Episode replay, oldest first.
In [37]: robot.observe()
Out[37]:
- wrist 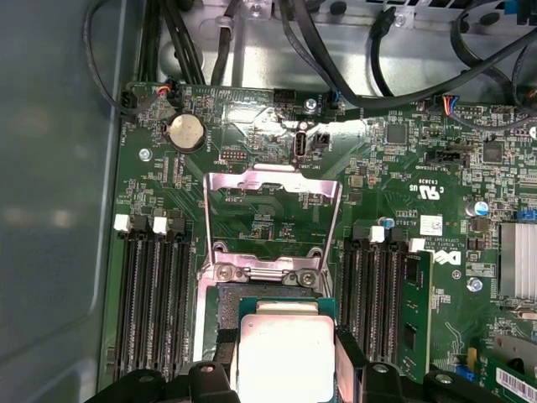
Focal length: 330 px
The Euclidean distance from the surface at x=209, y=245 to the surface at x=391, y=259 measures 10.1 cm.
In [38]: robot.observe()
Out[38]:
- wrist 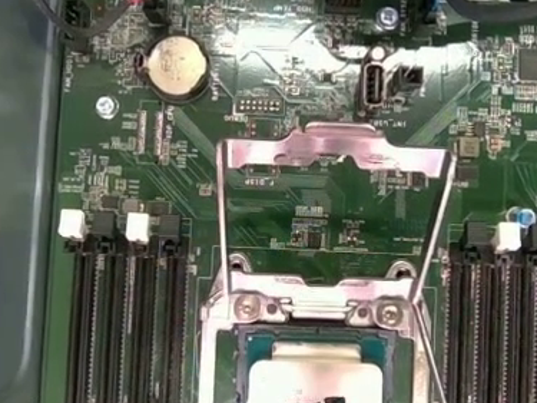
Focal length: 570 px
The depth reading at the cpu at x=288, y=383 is 18.0 cm.
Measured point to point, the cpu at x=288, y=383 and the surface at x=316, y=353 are 1.3 cm apart.
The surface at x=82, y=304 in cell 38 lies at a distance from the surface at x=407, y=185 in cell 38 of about 11.5 cm.
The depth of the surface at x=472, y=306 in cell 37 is 19.0 cm.
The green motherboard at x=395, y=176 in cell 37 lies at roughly 19.5 cm from the camera.
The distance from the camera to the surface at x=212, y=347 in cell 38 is 18.8 cm.
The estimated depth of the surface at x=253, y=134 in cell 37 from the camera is 19.5 cm.
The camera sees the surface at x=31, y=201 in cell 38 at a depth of 18.4 cm.
